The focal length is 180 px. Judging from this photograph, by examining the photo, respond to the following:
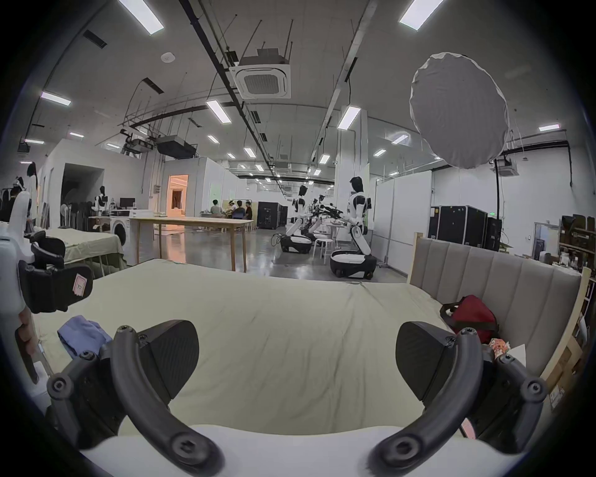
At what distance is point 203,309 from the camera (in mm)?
626

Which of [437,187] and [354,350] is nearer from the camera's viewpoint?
[354,350]

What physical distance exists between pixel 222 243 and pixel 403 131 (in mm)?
8015

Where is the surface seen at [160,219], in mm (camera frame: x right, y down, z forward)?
(-1740, -242, 1772)

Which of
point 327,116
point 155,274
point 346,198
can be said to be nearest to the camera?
point 155,274

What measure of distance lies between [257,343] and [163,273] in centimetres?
85.1

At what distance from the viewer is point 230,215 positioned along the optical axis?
6.528m

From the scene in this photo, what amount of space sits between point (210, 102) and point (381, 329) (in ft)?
15.848

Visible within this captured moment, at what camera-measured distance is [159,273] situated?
2.931 feet

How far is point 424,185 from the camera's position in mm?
2244

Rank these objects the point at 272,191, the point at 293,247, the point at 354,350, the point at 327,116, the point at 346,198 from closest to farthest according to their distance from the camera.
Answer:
the point at 354,350, the point at 293,247, the point at 327,116, the point at 346,198, the point at 272,191

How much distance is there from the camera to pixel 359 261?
8.024 feet

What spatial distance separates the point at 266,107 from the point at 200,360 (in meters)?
7.429

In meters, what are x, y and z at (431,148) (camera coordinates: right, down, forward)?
(1.048, -0.704, 1.005)

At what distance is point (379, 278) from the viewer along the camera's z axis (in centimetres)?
254.6

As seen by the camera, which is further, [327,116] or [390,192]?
[327,116]

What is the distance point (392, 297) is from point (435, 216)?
415.2 cm

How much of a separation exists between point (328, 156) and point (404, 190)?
14.912 ft

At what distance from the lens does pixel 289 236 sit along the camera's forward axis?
3978mm

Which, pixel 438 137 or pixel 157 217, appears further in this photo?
pixel 157 217

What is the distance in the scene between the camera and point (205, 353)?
1.278 feet

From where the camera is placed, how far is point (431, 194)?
6.992ft

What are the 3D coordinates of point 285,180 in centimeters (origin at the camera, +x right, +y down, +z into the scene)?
(-56.8, -266.5, 776.3)
